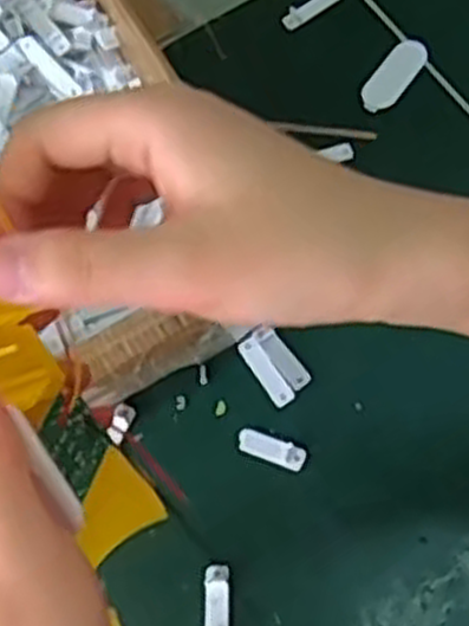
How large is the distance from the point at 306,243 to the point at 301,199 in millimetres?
12

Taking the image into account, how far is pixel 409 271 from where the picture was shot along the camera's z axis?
0.806 ft

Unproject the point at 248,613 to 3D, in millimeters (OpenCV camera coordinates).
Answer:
(7, 128, 413)

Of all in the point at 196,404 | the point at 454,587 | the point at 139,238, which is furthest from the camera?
the point at 196,404

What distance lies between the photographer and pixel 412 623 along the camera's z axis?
1.318 ft

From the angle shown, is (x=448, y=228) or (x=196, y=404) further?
(x=196, y=404)

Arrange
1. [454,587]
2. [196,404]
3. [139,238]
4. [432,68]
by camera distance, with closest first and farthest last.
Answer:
[139,238], [454,587], [196,404], [432,68]

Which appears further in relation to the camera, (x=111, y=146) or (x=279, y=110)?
(x=279, y=110)

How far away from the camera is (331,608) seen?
410 millimetres

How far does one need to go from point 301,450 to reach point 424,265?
20.4 centimetres

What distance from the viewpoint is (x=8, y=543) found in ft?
0.802

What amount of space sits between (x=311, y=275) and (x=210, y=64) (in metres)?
0.325

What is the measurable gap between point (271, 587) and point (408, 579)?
0.194 feet

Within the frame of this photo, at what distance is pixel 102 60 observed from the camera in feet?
1.578

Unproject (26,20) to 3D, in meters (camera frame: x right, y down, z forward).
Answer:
(-0.104, -0.146, 0.476)

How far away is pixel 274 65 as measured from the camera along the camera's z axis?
0.527m

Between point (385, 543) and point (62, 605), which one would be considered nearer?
point (62, 605)

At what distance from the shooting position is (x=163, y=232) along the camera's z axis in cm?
24.0

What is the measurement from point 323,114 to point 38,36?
153mm

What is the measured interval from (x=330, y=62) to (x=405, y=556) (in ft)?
0.887

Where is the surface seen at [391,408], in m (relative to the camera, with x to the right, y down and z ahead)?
(0.074, 0.045, 0.441)

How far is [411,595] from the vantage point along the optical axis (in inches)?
15.94

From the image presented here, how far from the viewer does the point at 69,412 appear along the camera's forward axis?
28.5 centimetres
